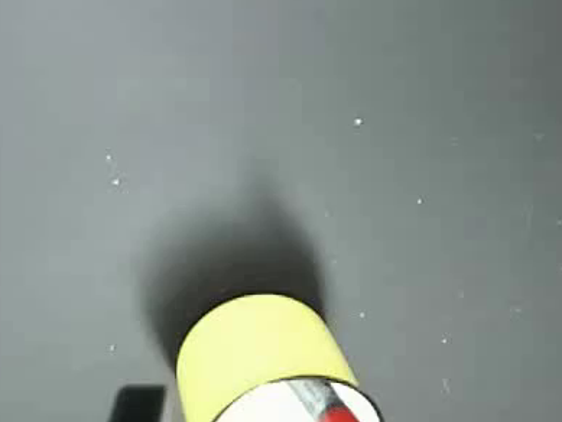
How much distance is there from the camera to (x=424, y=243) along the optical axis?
56.9 centimetres

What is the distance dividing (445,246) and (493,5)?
5.14 inches

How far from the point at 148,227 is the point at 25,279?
6.5 centimetres

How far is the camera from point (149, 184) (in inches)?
20.13

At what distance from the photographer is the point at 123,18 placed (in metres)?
0.47

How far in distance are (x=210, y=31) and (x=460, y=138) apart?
0.14 metres

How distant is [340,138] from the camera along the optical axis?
0.53 metres

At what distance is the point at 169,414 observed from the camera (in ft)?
1.91

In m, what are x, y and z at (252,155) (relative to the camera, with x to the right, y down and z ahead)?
(-0.014, -0.026, 0.518)

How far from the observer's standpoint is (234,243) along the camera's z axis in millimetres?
539

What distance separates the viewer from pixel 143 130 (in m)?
0.50

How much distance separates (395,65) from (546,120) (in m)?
0.09

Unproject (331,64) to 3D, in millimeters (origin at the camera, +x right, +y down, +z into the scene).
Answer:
(23, -68, 506)

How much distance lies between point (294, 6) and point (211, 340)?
16.6 cm

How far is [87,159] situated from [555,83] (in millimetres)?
236

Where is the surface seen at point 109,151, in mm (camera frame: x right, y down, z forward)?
(-81, -28, 498)

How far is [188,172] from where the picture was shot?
0.51 m

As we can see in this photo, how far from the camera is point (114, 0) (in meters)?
0.47
